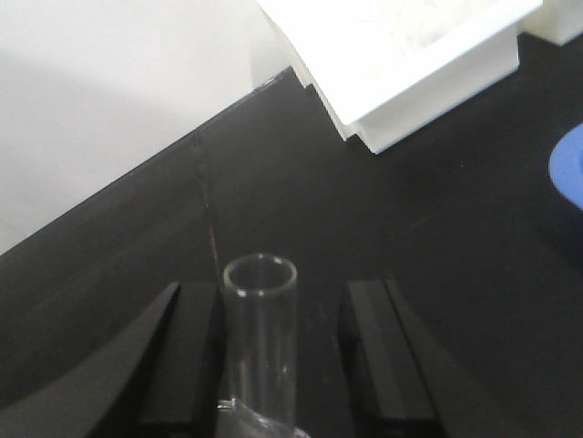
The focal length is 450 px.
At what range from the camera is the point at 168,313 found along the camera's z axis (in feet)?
0.307

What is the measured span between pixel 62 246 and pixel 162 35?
0.304 m

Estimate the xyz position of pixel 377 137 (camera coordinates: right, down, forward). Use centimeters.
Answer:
(7.5, -5.1, 35.5)

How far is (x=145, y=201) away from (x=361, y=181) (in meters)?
0.304

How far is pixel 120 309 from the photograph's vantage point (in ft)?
1.399

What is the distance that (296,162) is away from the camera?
442mm

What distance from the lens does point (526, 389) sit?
0.684 feet

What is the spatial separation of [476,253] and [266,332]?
20.2cm

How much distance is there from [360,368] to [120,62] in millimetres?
539

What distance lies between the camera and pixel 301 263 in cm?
34.2

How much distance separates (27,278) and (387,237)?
0.490 m

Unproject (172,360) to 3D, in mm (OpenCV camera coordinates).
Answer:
(-20, 28, 81)

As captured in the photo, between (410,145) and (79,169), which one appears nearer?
(410,145)

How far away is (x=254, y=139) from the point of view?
0.523 meters

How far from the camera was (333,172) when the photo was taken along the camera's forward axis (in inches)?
15.75

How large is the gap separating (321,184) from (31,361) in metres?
0.335

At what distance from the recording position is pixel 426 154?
1.153 ft

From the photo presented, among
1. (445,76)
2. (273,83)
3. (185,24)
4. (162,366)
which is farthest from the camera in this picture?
(273,83)

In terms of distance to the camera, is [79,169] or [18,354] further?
[79,169]

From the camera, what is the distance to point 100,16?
1.675 feet

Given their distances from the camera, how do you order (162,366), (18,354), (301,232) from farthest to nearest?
(18,354) > (301,232) > (162,366)

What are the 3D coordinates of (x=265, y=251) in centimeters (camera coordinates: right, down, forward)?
(-1.4, 4.1, 37.4)
